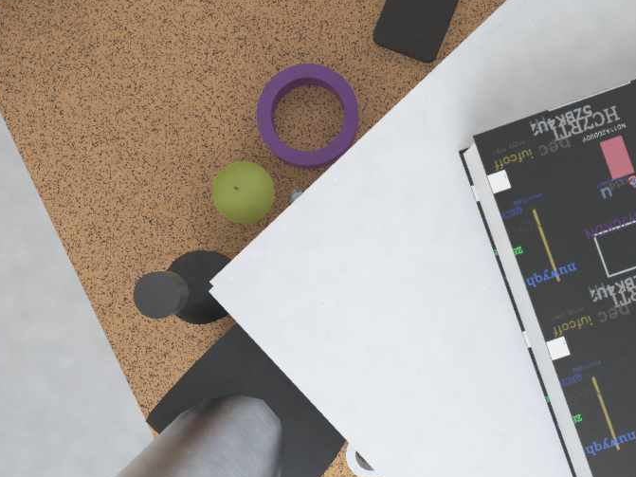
1. Which is closest to the camera between the bottle located at 184,288 and the point at 576,451? Answer in a sentence.
The point at 576,451 is closer to the camera.
2. Which of the two, the point at 385,63 or the point at 442,417, is further from the camera? Answer in a sentence.
The point at 385,63 is the more distant one.
3. Figure out whether the point at 230,194 or the point at 480,369 is nearer the camera. Tell me briefly.
the point at 480,369
